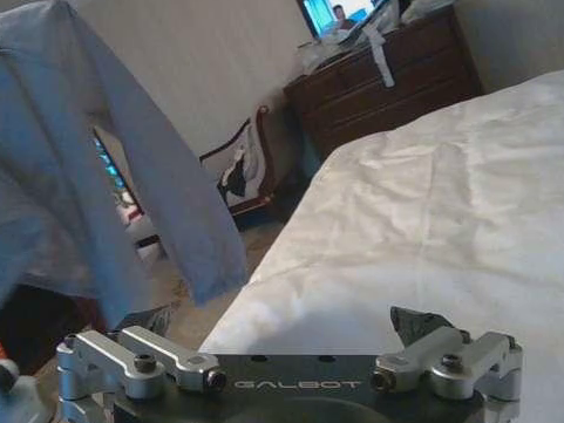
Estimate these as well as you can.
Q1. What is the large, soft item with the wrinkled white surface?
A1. A bed

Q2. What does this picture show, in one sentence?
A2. It shows a bedroom seen from a robot gripper's camera, with a white-covered bed, hanging blue-grey fabric and dark wooden furniture.

Q3. Depth to the surface at column 257, row 54, please. [m]
A3. 3.69 m

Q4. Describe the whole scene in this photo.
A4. The view is a tilted look at a bedroom from above a robotic gripper. A bed with rumpled white covers fills the right side, while blue-grey fabric hangs on the left. In the background are a dark wooden piece with drawers, with things piled on top, and a wood-framed seat with clothes or fabric on it.

Q5. distance camera the surface at column 529, row 100
[m]
A5. 1.29 m

